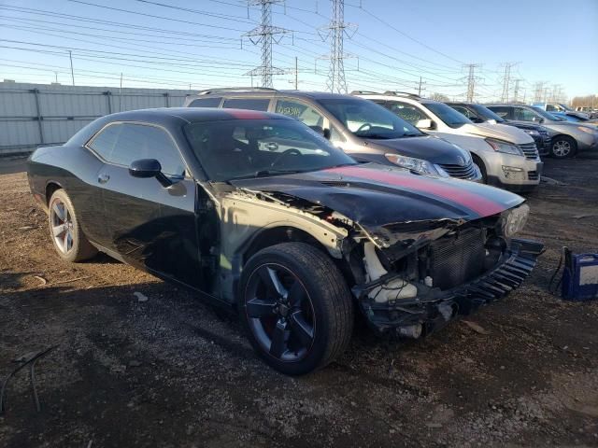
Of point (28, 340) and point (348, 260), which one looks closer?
point (348, 260)

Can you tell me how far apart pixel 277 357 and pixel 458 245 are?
1338 millimetres

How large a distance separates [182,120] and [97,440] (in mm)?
2385

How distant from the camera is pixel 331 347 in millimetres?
2633

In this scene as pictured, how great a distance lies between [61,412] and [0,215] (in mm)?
5510

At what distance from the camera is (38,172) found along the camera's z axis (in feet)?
17.1

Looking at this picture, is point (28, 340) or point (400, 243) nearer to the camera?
point (400, 243)

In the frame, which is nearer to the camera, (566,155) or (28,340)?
(28,340)

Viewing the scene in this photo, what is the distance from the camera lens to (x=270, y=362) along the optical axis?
9.67ft

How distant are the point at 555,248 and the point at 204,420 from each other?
4.60 meters

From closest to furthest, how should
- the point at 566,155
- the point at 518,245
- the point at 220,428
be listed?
the point at 220,428
the point at 518,245
the point at 566,155

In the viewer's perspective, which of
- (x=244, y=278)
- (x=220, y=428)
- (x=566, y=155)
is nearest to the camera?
(x=220, y=428)

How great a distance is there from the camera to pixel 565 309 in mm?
3844

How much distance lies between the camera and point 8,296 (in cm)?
412

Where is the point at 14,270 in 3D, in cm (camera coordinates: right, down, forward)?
(-282, 46, 477)

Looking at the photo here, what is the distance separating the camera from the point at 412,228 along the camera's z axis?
2.67 metres

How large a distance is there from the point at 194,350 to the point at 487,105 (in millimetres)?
15814

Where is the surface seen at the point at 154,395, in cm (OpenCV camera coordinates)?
(-81, 96, 271)

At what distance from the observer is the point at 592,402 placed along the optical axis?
8.65 ft

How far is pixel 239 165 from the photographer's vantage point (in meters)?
3.61

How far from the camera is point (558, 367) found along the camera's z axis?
2994mm

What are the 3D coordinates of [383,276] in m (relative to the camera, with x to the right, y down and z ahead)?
(0.47, 0.29, 2.69)

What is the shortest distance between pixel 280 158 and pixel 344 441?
224 cm
